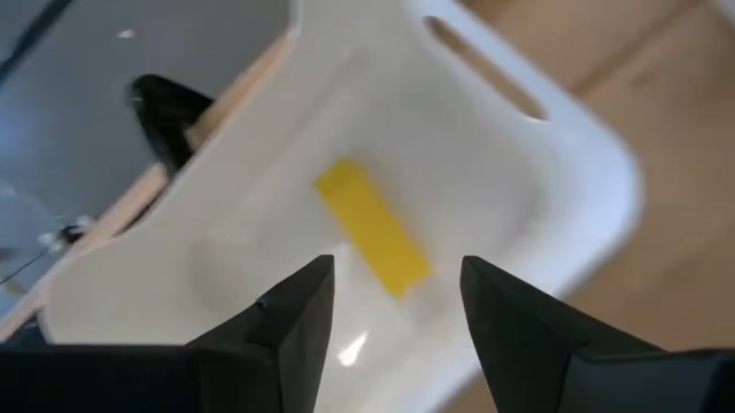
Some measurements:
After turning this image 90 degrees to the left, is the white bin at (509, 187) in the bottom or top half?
top

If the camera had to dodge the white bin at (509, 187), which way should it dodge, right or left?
left

